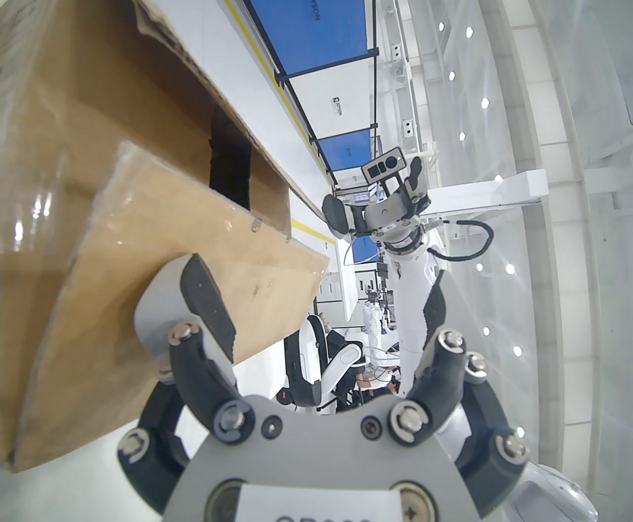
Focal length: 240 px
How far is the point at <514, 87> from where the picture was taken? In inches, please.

195 inches

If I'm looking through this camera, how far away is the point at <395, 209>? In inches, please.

12 inches

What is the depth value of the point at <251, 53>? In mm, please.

2051 millimetres

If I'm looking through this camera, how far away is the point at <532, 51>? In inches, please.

172 inches

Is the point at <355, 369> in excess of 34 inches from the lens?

yes

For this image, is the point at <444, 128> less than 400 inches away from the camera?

yes

